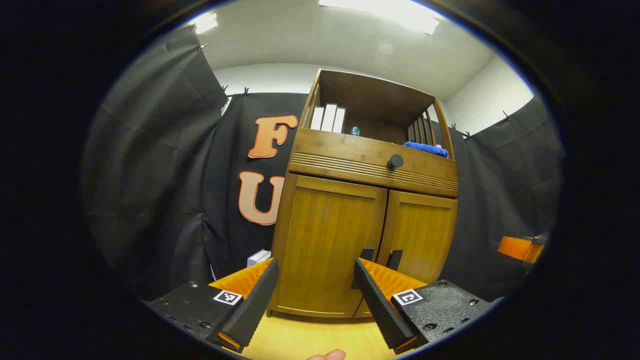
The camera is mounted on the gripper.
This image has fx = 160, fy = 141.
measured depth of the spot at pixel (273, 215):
0.850 m
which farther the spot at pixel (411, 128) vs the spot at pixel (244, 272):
the spot at pixel (411, 128)
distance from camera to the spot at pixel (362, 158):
0.434 m
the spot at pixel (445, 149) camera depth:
0.492 m
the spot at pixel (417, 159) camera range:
0.434 m
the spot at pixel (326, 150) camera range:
0.439 m
